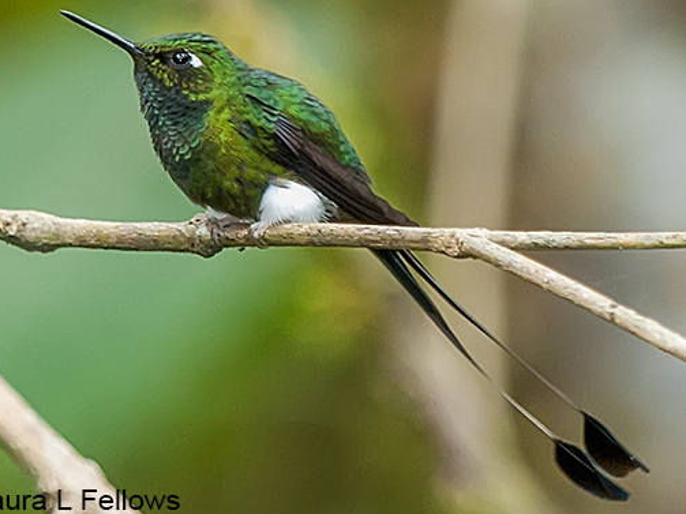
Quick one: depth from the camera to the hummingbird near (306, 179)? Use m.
0.213 m
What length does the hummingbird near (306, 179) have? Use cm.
10.6 cm
